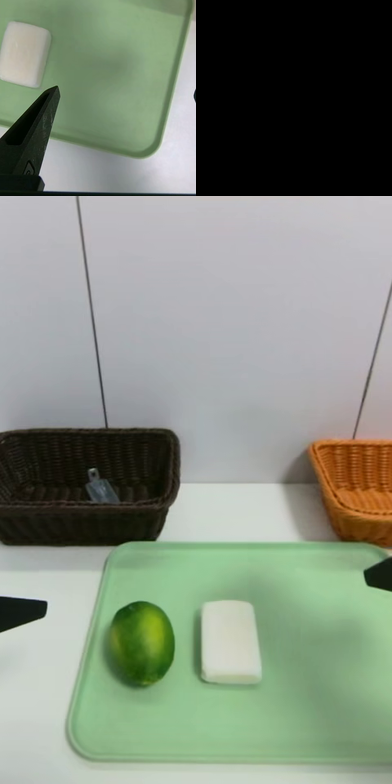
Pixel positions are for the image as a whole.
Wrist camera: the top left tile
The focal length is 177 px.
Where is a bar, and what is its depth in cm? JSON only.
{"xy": [23, 54], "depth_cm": 24.7}
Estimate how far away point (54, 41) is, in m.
0.273
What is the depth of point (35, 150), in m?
0.080
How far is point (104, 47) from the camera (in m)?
0.272
